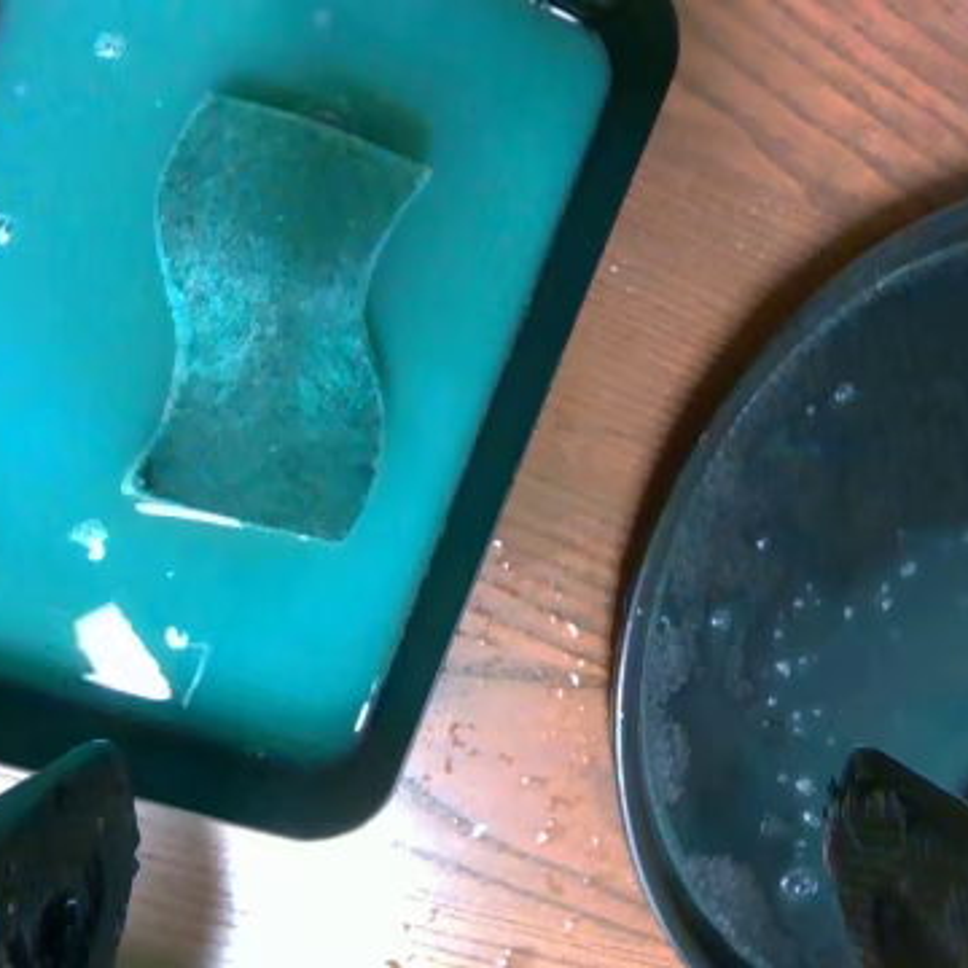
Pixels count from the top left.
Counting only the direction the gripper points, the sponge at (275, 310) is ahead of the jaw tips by 7 inches.
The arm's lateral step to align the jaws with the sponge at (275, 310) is 2 inches to the left.
